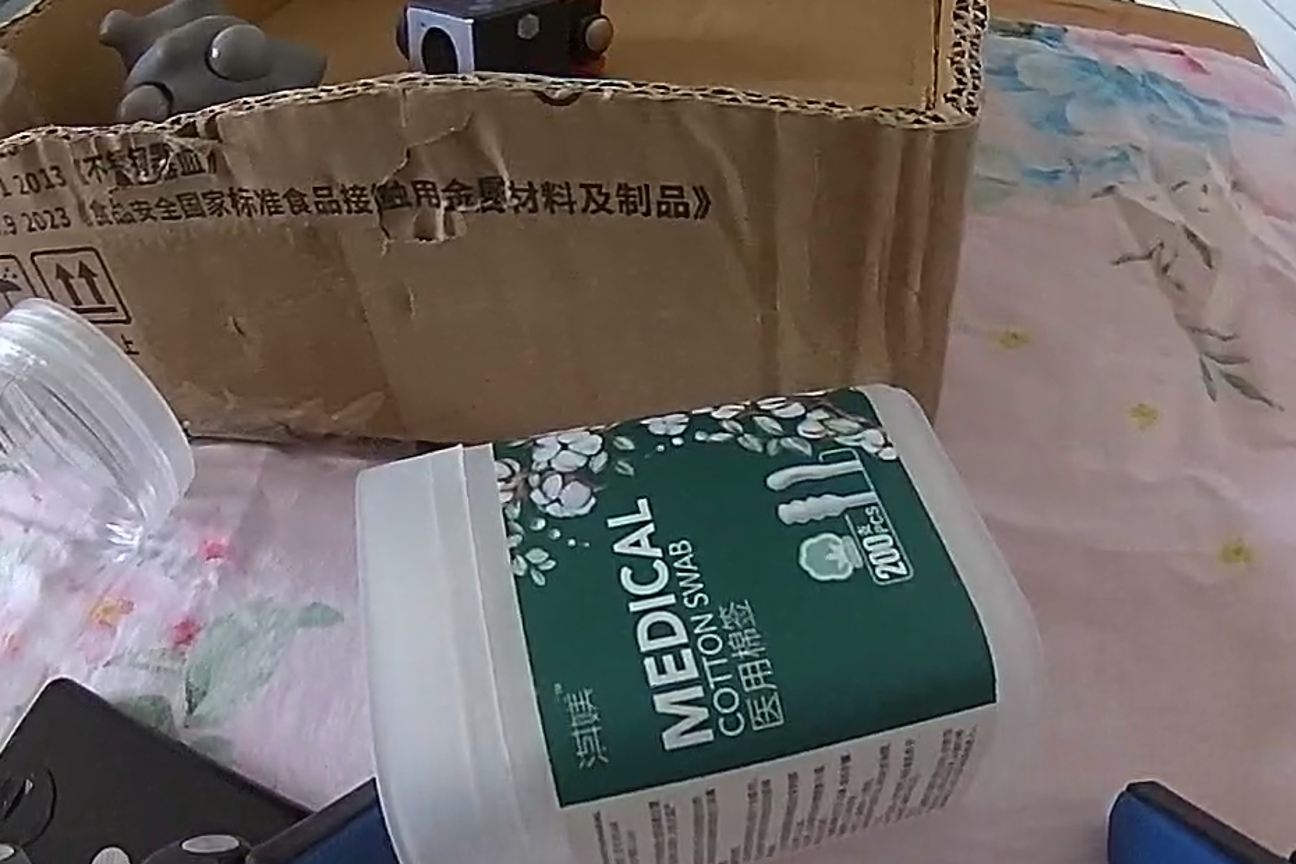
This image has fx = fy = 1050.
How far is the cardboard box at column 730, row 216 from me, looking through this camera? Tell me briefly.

That's 5.7 inches.

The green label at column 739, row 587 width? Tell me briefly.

I'd put it at 2.1 inches.

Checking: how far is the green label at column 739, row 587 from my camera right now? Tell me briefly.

It's 5.0 inches away.

